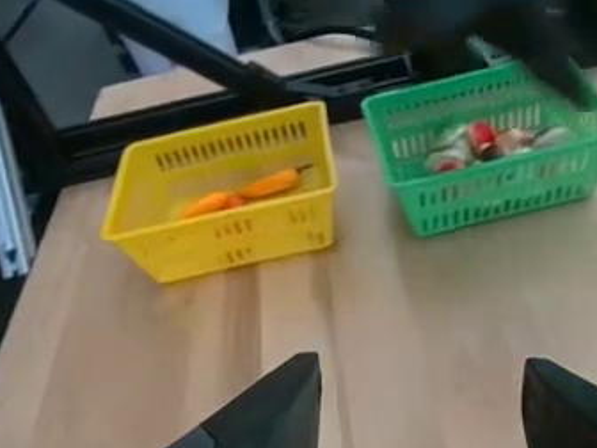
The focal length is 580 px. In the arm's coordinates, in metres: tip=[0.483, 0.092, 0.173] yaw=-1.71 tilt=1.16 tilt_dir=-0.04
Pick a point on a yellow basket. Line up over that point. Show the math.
Yellow basket: pixel (201, 160)
Going straight down, the gripper lands: below the image
Offset right in the image ≈ -0.175 m
Offset up in the image ≈ 0.315 m
Image right, in the arm's axes = (cos(yaw), sin(yaw)) = (cos(-1.71), sin(-1.71)) = (-0.139, -0.990)
Image up, in the arm's axes = (-sin(yaw), cos(yaw)) = (0.990, -0.139)
Move = offset right × image right + offset up × image up = -0.175 × (-0.139, -0.990) + 0.315 × (0.990, -0.139) = (0.336, 0.129) m
New position = tip + move = (0.483, 0.092) + (0.336, 0.129) = (0.819, 0.221) m
Distance to move = √(0.336² + 0.129²) = 0.360 m
Lined up before moving (within 0.02 m)? 0.360 ≥ 0.02, so no
